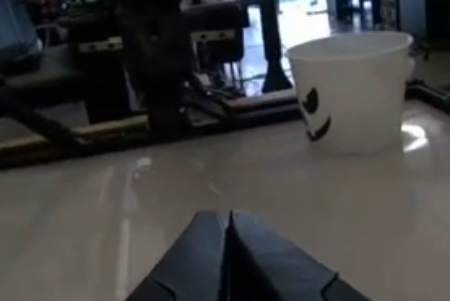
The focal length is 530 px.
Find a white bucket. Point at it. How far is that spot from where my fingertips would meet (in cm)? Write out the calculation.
Where the fingertips would meet: at (230, 232), depth: about 10.9 cm
White bucket: at (353, 67), depth: about 56.5 cm
Ahead = object depth - fingertip depth = 56.5 - 10.9 = 45.6 cm
Right of the fingertips: about 17.5 cm
Down from the fingertips: about -9.9 cm
Total distance = sqrt(ahead^2 + right^2 + down^2) = sqrt(45.6^2 + 17.5^2 + (-9.9)^2) = 49.8 cm
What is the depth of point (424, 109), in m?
0.704
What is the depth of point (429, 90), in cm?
71.8
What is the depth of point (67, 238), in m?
0.526
